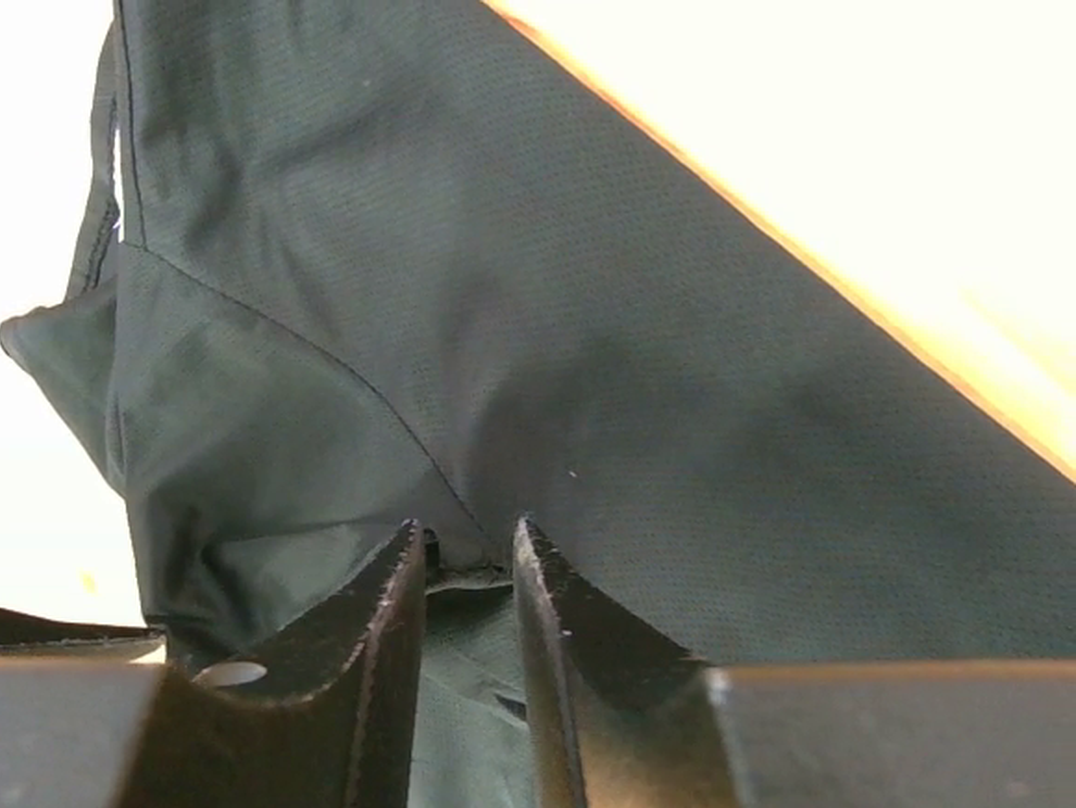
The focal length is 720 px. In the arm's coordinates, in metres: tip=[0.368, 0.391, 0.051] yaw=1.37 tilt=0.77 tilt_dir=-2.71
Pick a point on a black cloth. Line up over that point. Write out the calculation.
Black cloth: at (412, 286)
Spot straight below the gripper: (532, 497)
Offset right in the picture: about -0.035 m
Offset up in the picture: about 0.050 m
Picture right, in the arm's axes = (cos(yaw), sin(yaw)) = (cos(1.37), sin(1.37)) = (0.199, 0.980)
Picture up, in the arm's axes = (-sin(yaw), cos(yaw)) = (-0.980, 0.199)
Move = offset right * picture right + offset up * picture up = -0.035 * (0.199, 0.980) + 0.050 * (-0.980, 0.199) = (-0.056, -0.024) m
Target = tip + move = (0.368, 0.391) + (-0.056, -0.024) = (0.312, 0.367) m
Distance to move = sqrt((-0.056)^2 + (-0.024)^2) = 0.061 m
Lined up already (within 0.02 m)? 0.061 >= 0.02, so no
